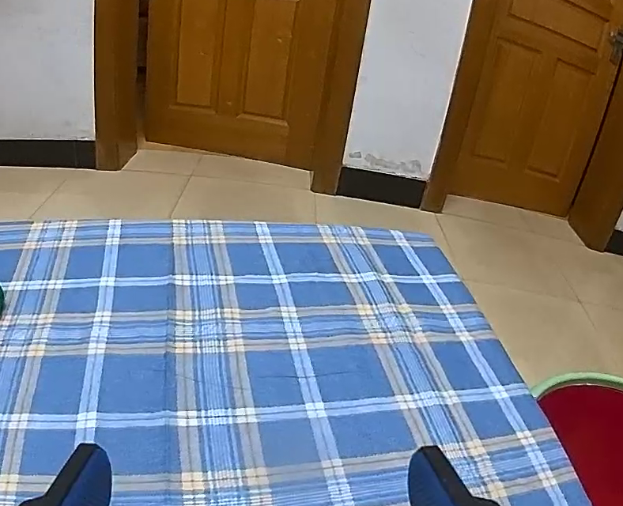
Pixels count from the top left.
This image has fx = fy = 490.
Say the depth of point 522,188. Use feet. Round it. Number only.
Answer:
7
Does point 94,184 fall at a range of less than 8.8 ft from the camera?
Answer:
yes
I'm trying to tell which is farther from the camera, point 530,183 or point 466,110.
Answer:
point 530,183
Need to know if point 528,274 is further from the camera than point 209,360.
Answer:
yes
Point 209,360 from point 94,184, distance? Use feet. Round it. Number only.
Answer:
5
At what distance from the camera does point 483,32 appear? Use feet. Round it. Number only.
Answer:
5
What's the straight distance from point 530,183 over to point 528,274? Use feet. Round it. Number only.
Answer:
2
